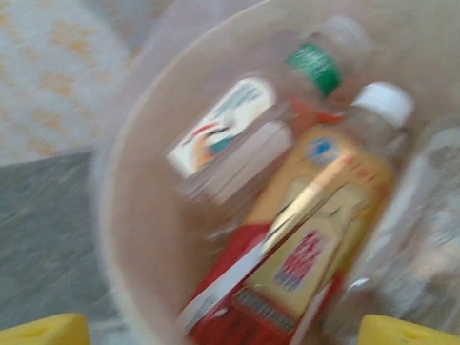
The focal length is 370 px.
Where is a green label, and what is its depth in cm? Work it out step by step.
Position in the image: (309, 58)
Edges: (297, 49), (338, 85)
Apparent span = √((338 - 297)² + (85 - 49)²) = 55 px
Physical span ≈ 3.7 cm
Depth = focal length · physical span / apparent span = 370 · 3.7 / 55 = 24.9 cm
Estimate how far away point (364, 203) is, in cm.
19.0
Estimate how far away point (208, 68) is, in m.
0.253
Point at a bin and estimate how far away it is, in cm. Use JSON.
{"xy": [449, 34], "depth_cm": 23.3}
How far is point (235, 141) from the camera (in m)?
0.228
